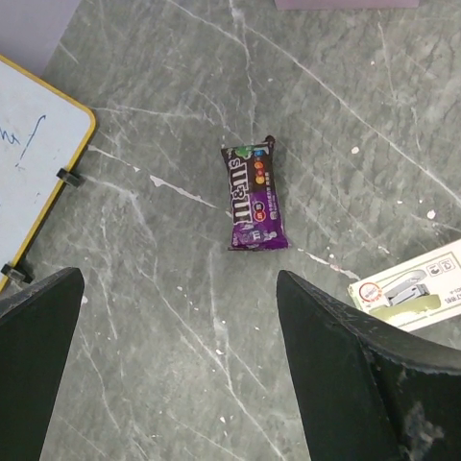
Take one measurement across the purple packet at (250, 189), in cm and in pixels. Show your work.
Physical span ≈ 11.2 cm
Edges: (245, 146), (259, 250)
Apparent span = sqrt((259 - 245)^2 + (250 - 146)^2) = 105 px
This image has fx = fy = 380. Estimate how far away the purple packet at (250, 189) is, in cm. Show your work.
Distance = focal length * physical span / apparent span = 380 * 11.2 / 105 = 40.5 cm
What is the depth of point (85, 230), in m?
0.498
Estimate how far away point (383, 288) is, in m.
0.318
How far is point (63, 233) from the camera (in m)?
0.512
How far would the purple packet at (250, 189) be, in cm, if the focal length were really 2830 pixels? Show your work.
Distance = focal length * physical span / apparent span = 2830 * 11.2 / 105 = 301.9 cm
